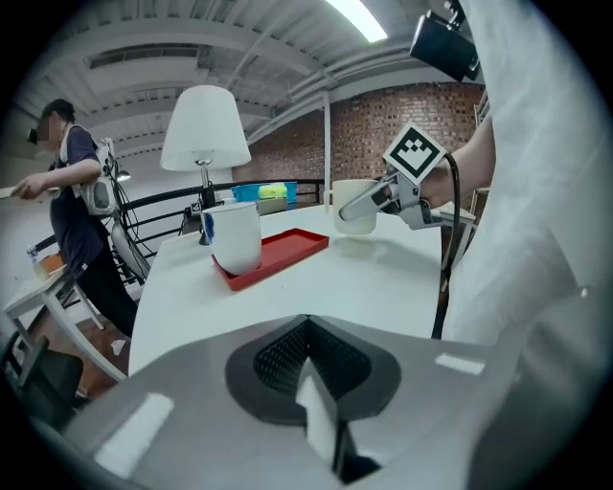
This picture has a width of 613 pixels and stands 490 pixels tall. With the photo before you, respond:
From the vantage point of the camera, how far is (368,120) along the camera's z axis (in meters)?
1.768

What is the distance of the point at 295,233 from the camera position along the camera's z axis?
0.353 m

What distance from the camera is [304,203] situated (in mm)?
953

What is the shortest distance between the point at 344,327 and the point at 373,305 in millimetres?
78

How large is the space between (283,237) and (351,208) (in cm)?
17.0

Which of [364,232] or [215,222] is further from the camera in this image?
[364,232]

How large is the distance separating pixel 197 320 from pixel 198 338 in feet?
0.083

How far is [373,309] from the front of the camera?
0.456 ft

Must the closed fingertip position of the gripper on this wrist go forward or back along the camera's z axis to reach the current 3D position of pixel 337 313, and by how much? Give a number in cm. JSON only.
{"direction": "forward", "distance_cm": 2.8}

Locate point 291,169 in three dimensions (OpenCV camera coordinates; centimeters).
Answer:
(-41.1, -181.7, 331.4)

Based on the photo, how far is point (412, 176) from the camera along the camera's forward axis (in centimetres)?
16.6

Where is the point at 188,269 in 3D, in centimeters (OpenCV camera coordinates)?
(-21.3, 4.6, 21.1)

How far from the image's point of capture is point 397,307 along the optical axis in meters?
0.137

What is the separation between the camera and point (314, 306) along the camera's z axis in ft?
0.485

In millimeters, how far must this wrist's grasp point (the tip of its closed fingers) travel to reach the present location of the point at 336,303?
49

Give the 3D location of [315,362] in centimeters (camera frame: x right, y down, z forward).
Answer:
(0.5, 9.1, 9.2)

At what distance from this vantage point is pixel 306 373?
0.278ft

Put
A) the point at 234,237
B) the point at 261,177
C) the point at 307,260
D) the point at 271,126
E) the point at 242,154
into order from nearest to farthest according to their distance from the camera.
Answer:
the point at 234,237 → the point at 307,260 → the point at 242,154 → the point at 271,126 → the point at 261,177

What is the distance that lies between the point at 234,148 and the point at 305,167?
10.275 feet

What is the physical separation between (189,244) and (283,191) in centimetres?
51.6

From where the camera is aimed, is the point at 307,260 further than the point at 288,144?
No

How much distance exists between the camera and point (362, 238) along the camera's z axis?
33.0 centimetres

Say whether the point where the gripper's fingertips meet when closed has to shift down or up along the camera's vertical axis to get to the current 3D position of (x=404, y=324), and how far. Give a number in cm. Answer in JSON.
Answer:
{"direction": "down", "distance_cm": 2.7}

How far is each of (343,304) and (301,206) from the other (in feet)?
2.498

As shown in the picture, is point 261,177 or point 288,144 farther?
point 261,177

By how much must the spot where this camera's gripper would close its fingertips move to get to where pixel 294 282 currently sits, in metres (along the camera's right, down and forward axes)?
(-0.026, -0.001, 0.077)

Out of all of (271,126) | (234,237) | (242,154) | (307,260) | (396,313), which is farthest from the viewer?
(271,126)
